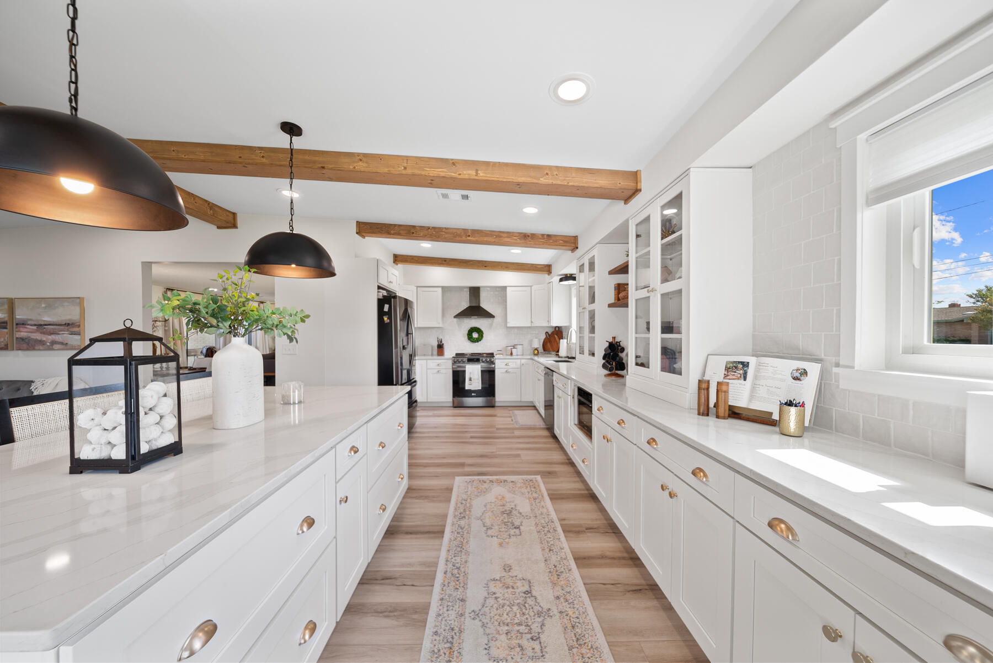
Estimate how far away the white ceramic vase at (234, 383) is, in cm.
148.2
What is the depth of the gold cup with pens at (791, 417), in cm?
139.1
